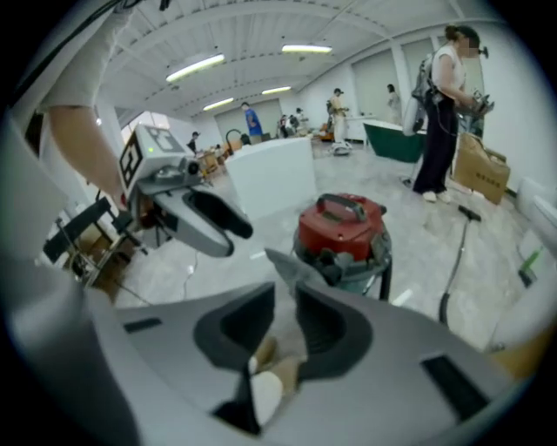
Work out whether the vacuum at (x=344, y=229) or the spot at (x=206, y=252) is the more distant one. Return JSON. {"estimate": "vacuum at (x=344, y=229)"}
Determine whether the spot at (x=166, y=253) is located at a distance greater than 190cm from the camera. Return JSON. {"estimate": false}
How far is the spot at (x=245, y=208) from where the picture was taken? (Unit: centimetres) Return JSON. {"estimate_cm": 110.3}
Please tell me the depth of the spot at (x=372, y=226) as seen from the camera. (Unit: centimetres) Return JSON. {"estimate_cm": 28.4}
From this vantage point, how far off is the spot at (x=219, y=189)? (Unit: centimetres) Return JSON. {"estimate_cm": 230.9}
